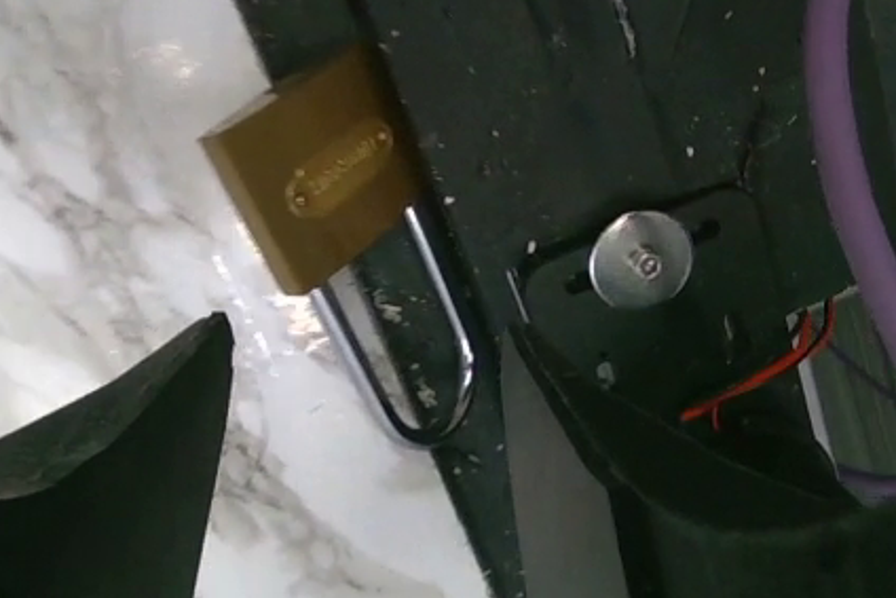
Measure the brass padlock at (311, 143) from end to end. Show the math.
Real size ≈ 4.7 cm
Opposite edges: (279, 84), (366, 246)
Apparent size = sqrt((366 - 279)^2 + (246 - 84)^2) = 184 px
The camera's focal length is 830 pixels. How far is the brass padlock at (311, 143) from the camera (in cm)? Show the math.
Depth = focal length * real size / apparent size = 830 * 4.7 / 184 = 21.2 cm
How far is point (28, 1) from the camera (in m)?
0.198
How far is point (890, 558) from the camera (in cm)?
3.7
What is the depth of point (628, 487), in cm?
7.7
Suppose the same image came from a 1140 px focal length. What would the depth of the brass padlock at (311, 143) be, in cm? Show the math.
Depth = focal length * real size / apparent size = 1140 * 4.7 / 184 = 29.1 cm
